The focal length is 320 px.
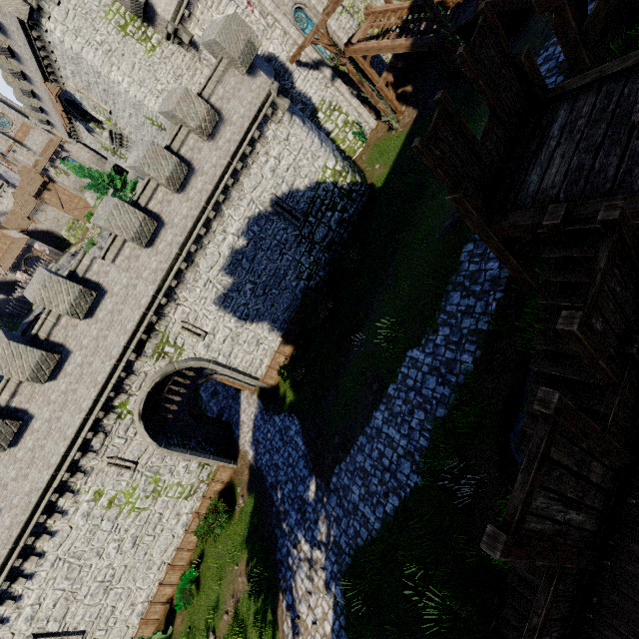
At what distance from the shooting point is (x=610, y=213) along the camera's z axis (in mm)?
2447

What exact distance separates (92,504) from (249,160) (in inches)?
753

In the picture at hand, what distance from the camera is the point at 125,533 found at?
16.5 metres

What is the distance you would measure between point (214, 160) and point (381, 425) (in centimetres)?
1459

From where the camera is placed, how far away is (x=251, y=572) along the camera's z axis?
46.5 feet

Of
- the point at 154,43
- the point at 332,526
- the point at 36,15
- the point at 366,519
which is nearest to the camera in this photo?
the point at 366,519

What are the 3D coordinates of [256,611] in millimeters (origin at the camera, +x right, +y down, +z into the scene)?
(-2577, 11869, 12984)

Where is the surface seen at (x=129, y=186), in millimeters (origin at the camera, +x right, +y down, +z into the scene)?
(-18706, -13109, 31422)

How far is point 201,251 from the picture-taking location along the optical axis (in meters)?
16.5

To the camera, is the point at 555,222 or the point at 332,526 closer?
the point at 555,222

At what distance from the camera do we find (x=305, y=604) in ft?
37.5

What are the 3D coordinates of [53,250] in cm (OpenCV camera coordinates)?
(-4078, -1064, 4897)

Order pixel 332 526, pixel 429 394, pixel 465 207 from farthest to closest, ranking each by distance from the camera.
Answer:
pixel 332 526 → pixel 429 394 → pixel 465 207

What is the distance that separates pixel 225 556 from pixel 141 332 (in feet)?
39.1

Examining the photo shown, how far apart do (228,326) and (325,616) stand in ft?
42.7

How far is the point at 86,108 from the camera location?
25.5 m

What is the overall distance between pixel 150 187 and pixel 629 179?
16324 mm

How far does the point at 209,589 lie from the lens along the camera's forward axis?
15.9 m

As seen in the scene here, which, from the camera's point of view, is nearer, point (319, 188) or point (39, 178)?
point (319, 188)

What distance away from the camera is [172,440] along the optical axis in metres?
18.2

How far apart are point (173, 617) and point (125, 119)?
32.8 metres

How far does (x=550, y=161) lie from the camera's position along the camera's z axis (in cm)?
583

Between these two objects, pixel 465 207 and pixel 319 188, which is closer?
pixel 465 207
